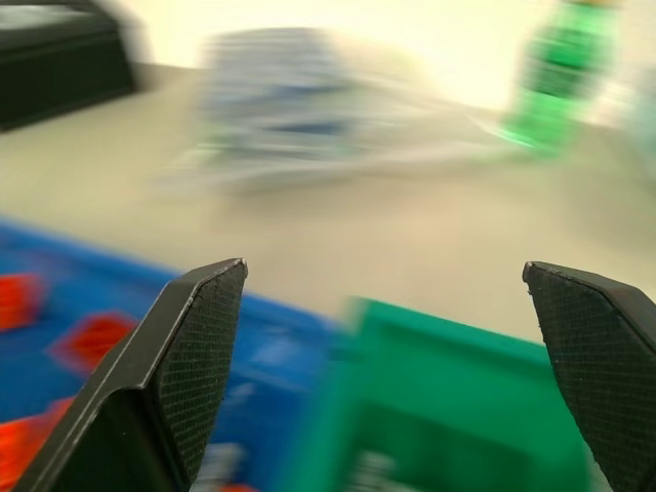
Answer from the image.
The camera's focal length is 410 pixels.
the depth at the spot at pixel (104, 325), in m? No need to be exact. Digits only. 0.23
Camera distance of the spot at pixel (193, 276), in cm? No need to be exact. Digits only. 8
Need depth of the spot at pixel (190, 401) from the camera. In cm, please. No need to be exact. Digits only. 7
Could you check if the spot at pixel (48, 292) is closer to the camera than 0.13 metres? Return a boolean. false
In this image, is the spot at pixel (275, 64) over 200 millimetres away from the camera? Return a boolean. true
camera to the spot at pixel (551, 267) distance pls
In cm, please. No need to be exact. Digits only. 9
